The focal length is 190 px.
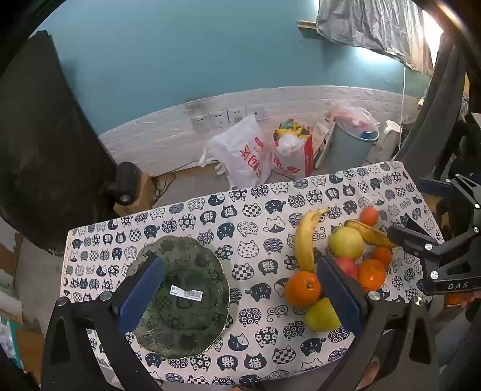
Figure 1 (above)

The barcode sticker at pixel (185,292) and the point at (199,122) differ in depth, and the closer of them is the barcode sticker at pixel (185,292).
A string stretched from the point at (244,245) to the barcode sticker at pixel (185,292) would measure 16 cm.
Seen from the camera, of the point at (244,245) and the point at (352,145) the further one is the point at (352,145).
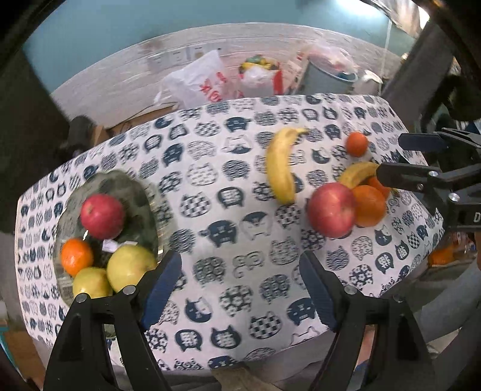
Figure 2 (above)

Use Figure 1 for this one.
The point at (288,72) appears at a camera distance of 63 cm.
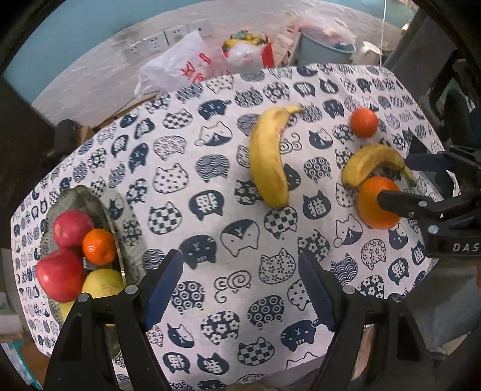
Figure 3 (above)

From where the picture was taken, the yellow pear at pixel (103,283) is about 14 cm away.
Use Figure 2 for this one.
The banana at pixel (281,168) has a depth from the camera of 25 cm.
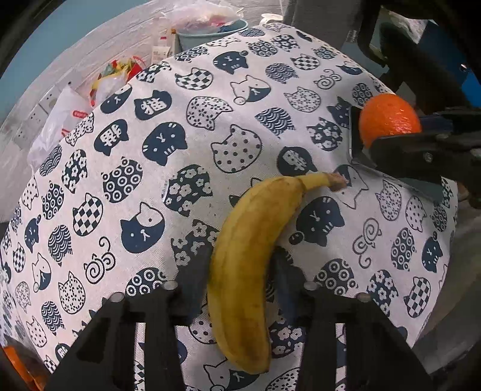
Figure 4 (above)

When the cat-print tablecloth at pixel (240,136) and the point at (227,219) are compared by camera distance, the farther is the cat-print tablecloth at pixel (240,136).
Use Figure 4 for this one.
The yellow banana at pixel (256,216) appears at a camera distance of 10 cm.
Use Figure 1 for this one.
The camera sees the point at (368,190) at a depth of 40 cm.
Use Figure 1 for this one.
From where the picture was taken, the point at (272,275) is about 33 cm away.
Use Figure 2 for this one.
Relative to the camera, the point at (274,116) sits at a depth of 31 cm.
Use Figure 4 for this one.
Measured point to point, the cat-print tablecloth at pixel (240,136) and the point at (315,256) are 11 cm apart.
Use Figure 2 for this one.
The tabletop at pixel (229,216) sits 24 cm from the camera.
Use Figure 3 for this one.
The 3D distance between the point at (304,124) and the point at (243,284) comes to 23 cm.
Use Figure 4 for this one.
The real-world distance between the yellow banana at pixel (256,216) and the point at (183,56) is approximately 20 cm.
